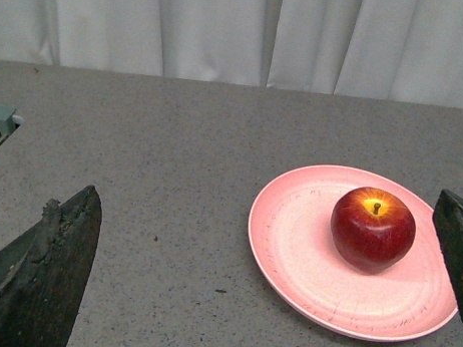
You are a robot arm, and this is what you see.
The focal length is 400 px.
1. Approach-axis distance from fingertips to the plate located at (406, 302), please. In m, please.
0.174 metres
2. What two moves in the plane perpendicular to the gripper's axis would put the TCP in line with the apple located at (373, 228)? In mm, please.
right by 130 millimetres and down by 207 millimetres
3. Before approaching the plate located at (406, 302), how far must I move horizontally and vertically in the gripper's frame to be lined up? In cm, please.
right by 16.7 centimetres and down by 27.7 centimetres
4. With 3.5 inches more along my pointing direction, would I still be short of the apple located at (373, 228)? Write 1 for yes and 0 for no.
1
